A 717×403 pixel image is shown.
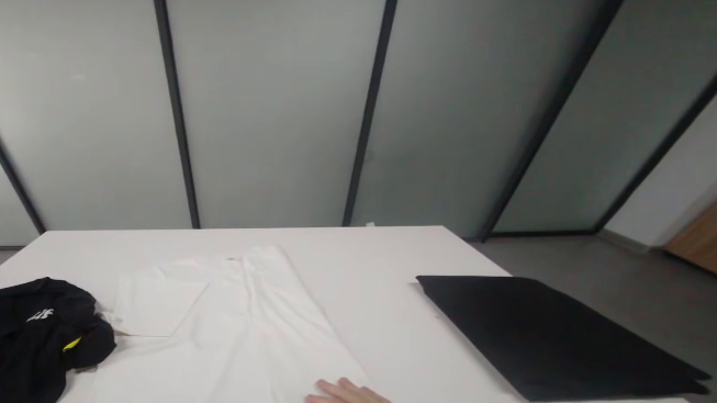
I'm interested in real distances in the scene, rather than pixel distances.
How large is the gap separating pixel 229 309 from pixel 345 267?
310mm

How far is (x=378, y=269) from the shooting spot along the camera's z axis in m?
0.808

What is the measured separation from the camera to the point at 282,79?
1.907m

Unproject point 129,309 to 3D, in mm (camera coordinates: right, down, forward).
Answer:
(-428, 263, 529)

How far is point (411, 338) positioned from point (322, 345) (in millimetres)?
159

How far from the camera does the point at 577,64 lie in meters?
2.336

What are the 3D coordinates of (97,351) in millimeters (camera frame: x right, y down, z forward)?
(-387, 294, 388)

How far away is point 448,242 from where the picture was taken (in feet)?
3.331

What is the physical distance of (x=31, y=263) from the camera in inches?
25.12

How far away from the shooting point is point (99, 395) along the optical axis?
33.2 cm

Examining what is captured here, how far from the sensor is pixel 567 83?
7.893 feet

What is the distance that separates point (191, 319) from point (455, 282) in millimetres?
584

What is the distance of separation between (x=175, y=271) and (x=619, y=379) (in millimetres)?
819

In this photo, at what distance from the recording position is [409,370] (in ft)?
1.643

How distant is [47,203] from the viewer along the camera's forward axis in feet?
5.983

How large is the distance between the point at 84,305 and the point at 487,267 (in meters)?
0.907

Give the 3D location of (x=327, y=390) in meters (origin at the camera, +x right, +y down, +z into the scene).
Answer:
(-0.033, 0.345, 0.419)

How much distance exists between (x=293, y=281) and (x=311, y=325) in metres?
0.166
